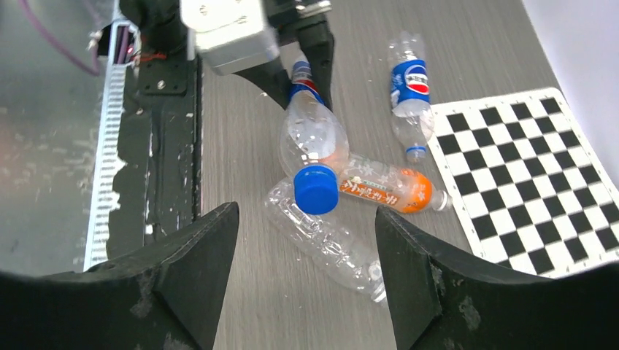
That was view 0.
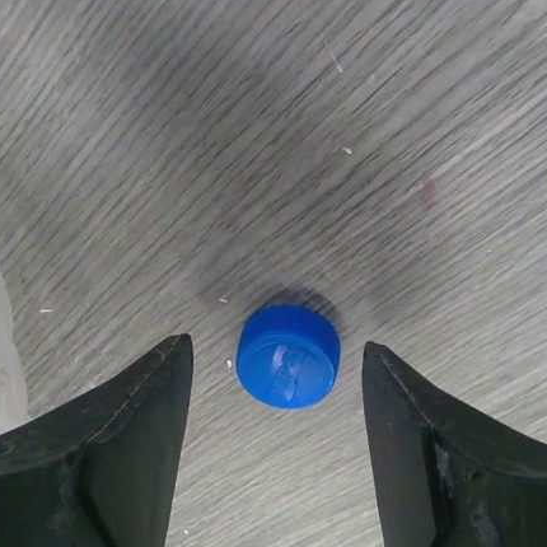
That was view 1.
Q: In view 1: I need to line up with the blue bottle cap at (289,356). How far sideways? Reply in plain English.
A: Relative to the jaws, the side-to-side position of the blue bottle cap at (289,356) is 4 millimeters to the right.
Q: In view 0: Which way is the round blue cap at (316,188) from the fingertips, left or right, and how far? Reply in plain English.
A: With respect to the gripper tips, the lateral displacement of the round blue cap at (316,188) is 6 millimeters to the right.
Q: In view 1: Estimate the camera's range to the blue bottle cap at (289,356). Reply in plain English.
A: The depth of the blue bottle cap at (289,356) is 153 millimeters.
